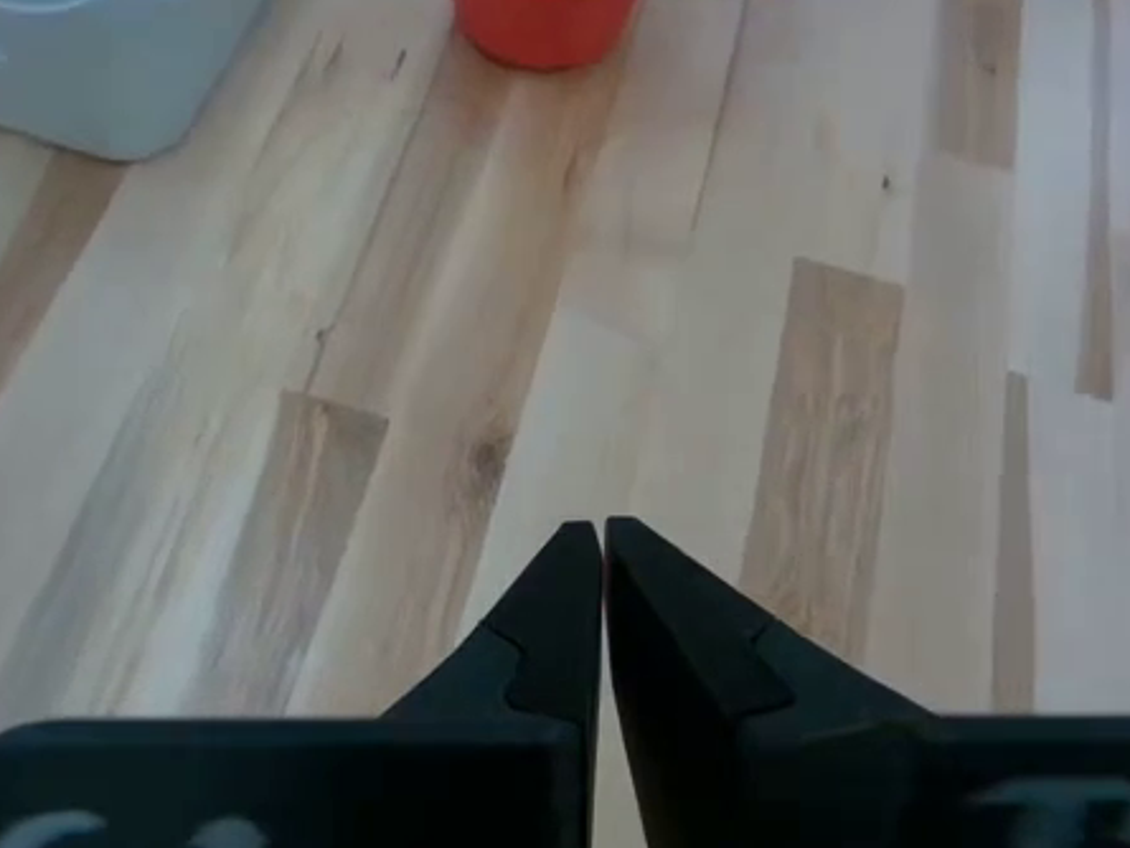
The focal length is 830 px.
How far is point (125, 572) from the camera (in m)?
0.262
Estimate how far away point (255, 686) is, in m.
0.253
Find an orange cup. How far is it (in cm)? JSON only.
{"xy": [542, 26], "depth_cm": 32.8}
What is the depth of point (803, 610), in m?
0.277
